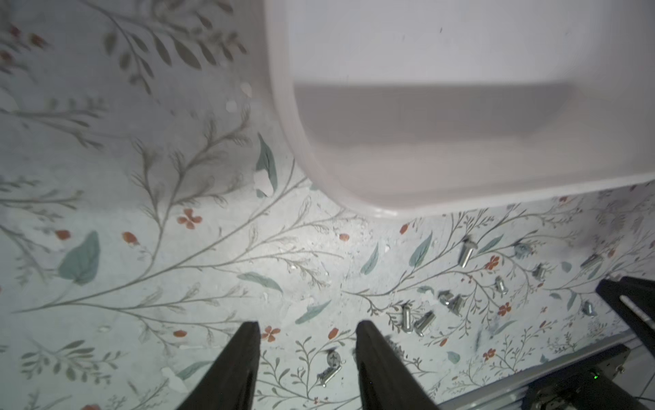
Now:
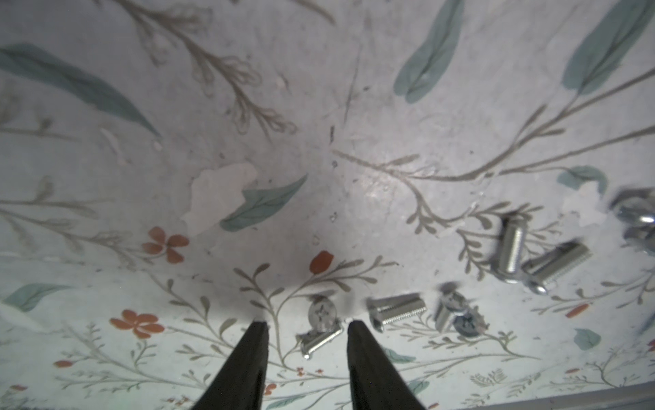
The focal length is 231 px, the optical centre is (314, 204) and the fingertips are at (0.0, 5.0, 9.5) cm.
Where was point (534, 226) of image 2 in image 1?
[414, 307]
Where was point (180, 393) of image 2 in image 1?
out of view
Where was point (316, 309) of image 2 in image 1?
[330, 356]
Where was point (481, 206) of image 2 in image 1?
[393, 302]
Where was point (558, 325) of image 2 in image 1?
[438, 351]
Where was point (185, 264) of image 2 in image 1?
[274, 342]
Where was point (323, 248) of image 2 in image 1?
[334, 326]
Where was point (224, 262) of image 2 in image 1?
[292, 338]
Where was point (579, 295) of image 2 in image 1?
[441, 334]
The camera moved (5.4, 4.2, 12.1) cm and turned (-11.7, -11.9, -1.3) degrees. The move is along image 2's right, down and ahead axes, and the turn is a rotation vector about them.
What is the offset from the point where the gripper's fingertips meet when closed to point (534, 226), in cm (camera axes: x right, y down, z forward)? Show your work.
Same point in image 1: (414, 307)
Lens distortion: small
Corrected for the turn = (414, 307) rotated by (11.7, 11.9, 1.3) degrees = (465, 266)
Parallax in x = 465 − 534 = -69 px
Pixels from centre = 465 − 314 = 151 px
Depth = (focal length × move right − pixels from centre × move ahead) ÷ parallax = (231 × 5.4 − 151 × 12.1) ÷ (-69) = (1247.4 − 1827.1) ÷ (-69) = -579.7 ÷ (-69) = 8.4 cm
Right of the camera = (x − centre x) × depth ÷ focal length = (534 − 314) × 8.4 ÷ 231 = 8.0 cm
Down from the camera = (y − centre y) × depth ÷ focal length = (226 − 204) × 8.4 ÷ 231 = 0.8 cm
Offset = (right, down, depth) − fingertips = (8.0, 0.8, 8.4) − (0.0, 5.0, 9.5) = (8.0, -4.2, -1.1) cm
Between the fingers? no
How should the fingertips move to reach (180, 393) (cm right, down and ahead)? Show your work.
Same point in image 1: out of view, so can't triangulate
Estimated depth ≈ 13.0 cm
Right of the camera ≈ -7.5 cm
Down from the camera ≈ 10.0 cm
Offset = (right, down, depth) − fingertips = (-7.5, 10.0, 13.0) − (0.0, 5.0, 9.5) = (-7.5, 5.0, 3.5) cm
Between the fingers? no
